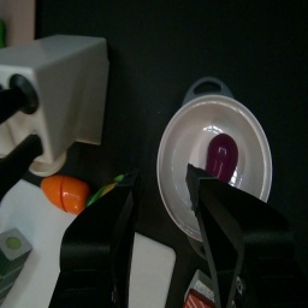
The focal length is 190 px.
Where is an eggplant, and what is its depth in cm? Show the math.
Pixel: (221, 155)
Edges: (209, 152), (237, 162)
Size in the image = sqrt((237 - 209)^2 + (162 - 152)^2) = 30 px
Physical size: about 3.2 cm
Distance = focal length * physical size / size in the image = 190 * 3.2 / 30 = 20.3 cm
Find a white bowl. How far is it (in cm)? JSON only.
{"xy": [180, 146], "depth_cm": 23.5}
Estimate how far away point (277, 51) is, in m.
0.23
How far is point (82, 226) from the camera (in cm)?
7.7
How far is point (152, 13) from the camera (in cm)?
25.8
